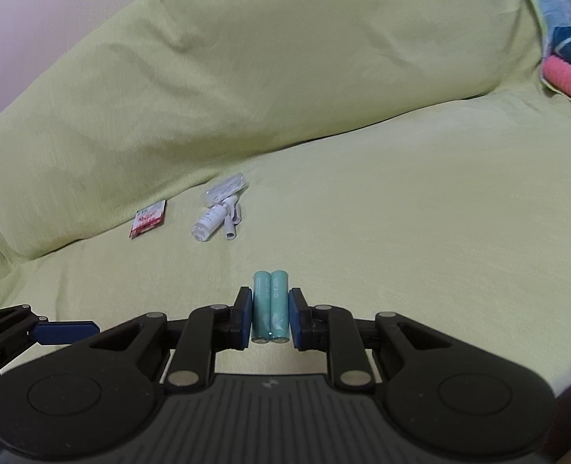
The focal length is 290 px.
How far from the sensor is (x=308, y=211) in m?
0.45

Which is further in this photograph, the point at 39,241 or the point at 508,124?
the point at 39,241

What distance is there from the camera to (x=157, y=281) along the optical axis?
1.494 ft

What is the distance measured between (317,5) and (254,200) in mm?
407

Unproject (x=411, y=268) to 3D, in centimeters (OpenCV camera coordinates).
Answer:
(13.8, 4.0, 30.4)

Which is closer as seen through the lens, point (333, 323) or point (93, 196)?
point (333, 323)

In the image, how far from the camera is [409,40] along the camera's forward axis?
0.48 metres

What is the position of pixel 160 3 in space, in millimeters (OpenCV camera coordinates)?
(-252, -464, 431)

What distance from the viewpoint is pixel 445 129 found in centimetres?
48.4

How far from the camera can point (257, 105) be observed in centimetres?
55.7

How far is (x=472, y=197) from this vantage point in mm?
341

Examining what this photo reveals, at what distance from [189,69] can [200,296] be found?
0.44 meters

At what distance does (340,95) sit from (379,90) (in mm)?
86

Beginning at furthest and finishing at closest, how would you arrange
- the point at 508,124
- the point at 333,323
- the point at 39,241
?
the point at 39,241 → the point at 508,124 → the point at 333,323

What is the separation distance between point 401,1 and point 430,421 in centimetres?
68.3

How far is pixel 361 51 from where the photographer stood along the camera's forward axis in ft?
1.64

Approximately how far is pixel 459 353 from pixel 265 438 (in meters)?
0.05

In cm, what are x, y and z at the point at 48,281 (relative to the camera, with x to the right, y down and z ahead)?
(-65.3, 13.9, 62.0)

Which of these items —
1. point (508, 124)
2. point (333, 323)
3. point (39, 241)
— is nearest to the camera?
point (333, 323)

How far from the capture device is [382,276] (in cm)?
31.3

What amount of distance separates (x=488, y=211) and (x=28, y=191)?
3.118 feet

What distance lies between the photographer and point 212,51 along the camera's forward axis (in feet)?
1.62
